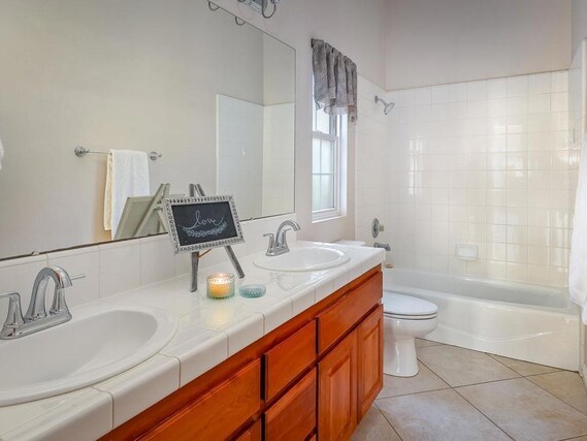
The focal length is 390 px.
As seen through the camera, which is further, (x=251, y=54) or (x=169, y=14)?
(x=251, y=54)

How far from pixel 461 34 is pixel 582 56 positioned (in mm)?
1156

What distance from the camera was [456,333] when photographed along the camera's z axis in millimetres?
2846

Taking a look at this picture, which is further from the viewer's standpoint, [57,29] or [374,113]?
[374,113]

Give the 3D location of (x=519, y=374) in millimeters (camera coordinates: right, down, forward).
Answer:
(1408, 958, 2424)

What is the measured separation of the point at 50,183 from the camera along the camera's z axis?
3.65 feet

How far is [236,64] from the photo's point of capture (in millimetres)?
1859

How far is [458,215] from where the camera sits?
3.36m

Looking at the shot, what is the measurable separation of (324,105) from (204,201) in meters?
1.39

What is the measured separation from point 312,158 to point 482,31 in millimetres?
1953

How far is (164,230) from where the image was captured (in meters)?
1.44

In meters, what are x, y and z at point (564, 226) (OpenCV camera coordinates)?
(2.04, 0.05, 2.93)

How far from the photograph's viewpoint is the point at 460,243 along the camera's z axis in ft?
11.0

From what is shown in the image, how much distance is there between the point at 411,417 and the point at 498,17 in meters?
3.03

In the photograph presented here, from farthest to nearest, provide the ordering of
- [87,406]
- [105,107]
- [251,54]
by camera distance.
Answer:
[251,54] → [105,107] → [87,406]

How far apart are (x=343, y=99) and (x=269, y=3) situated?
772 millimetres

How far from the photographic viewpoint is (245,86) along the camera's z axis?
75.5 inches

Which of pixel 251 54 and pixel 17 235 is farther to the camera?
pixel 251 54

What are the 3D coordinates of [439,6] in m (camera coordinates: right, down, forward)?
(1.25, -1.82, 3.33)

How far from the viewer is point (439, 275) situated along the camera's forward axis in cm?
341

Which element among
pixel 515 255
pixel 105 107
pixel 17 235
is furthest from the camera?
pixel 515 255

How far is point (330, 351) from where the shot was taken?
1.44 meters

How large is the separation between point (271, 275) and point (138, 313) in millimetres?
547
